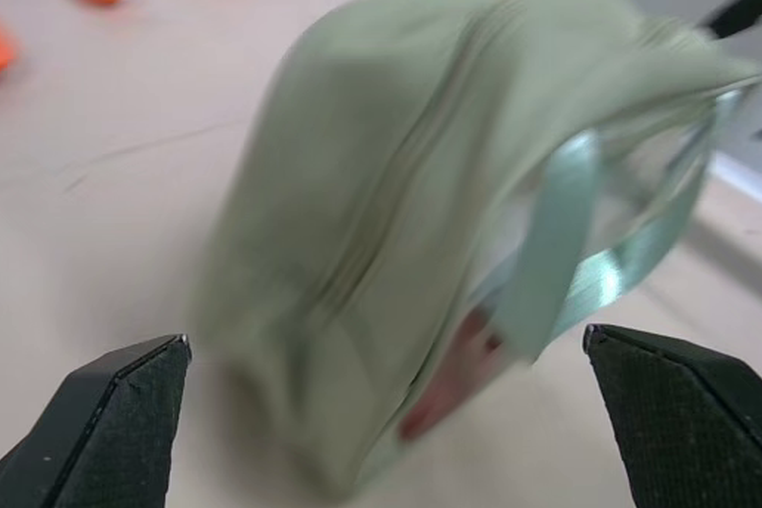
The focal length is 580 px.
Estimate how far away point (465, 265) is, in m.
0.16
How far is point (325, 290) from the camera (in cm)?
19.4
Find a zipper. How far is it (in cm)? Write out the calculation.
Pixel: (372, 229)
Edge pixels: (329, 306), (494, 11)
Apparent size = sqrt((494 - 329)^2 + (306 - 11)^2) = 338 px
Real size ≈ 10.0 cm
Distance = focal length * real size / apparent size = 580 * 10.0 / 338 = 17.2 cm
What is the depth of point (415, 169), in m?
0.17
